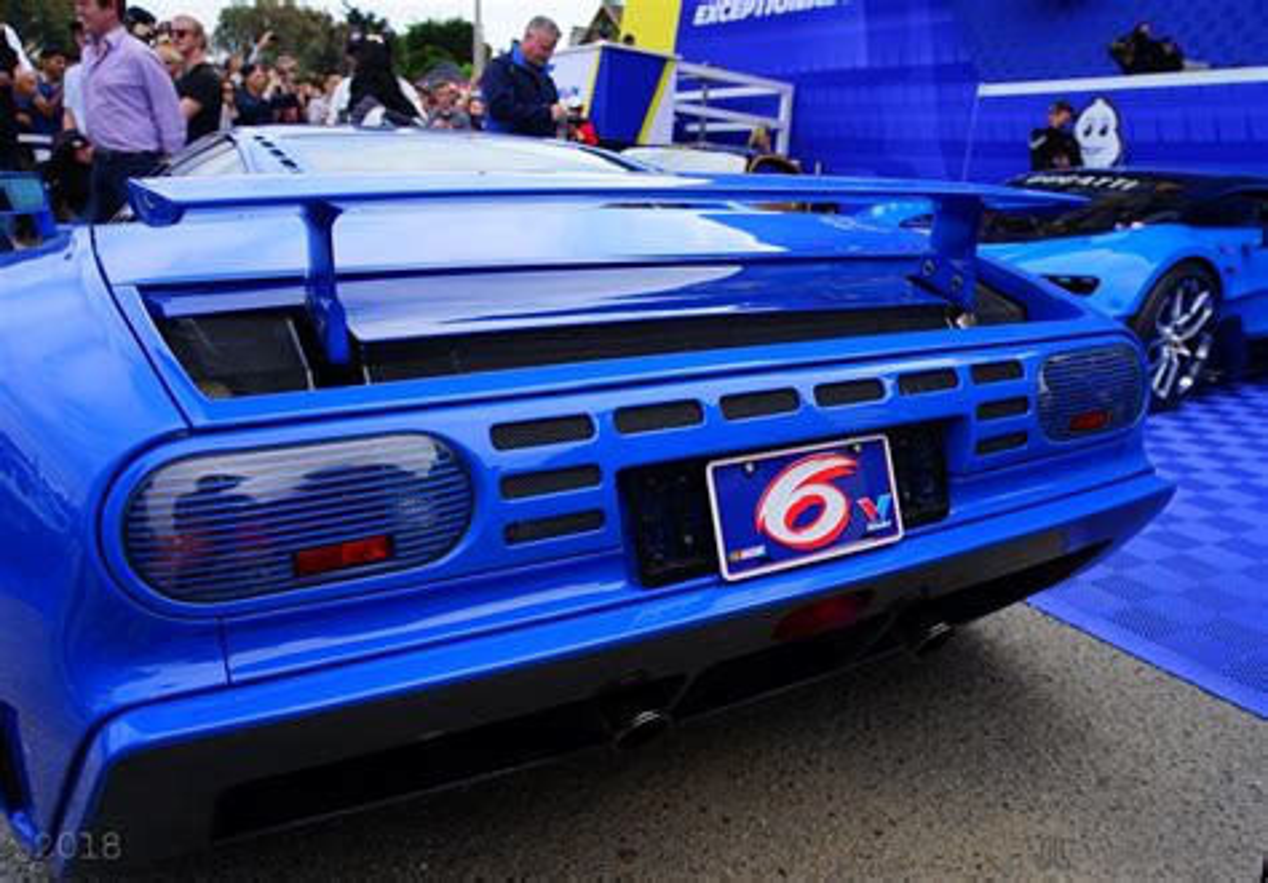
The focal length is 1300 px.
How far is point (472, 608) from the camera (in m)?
1.760
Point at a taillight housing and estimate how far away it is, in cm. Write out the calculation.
Location: (295, 517)
Endpoints: (124, 541), (469, 491)
Span in the image = √((469 - 124)² + (541 - 491)²) = 349 px
Real span ≈ 44.1 cm
Depth = focal length × real span / span in the image = 1300 × 44.1 / 349 = 164.3 cm
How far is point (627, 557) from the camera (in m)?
1.864
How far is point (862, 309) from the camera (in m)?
2.343
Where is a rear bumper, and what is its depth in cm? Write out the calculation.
Location: (541, 683)
Endpoints: (68, 812), (1167, 499)
Span in the image = √((1167 - 68)² + (812 - 499)²) = 1143 px
Real span ≈ 157.9 cm
Depth = focal length × real span / span in the image = 1300 × 157.9 / 1143 = 179.6 cm
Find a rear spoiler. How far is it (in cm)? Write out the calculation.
Location: (579, 188)
Endpoints: (137, 212), (1076, 204)
Span in the image = √((1076 - 137)² + (212 - 204)²) = 939 px
Real span ≈ 137.4 cm
Depth = focal length × real span / span in the image = 1300 × 137.4 / 939 = 190.2 cm
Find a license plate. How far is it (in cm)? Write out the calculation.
Location: (803, 504)
Endpoints: (715, 525), (892, 485)
Span in the image = √((892 - 715)² + (525 - 485)²) = 181 px
Real span ≈ 27.5 cm
Depth = focal length × real span / span in the image = 1300 × 27.5 / 181 = 197.5 cm
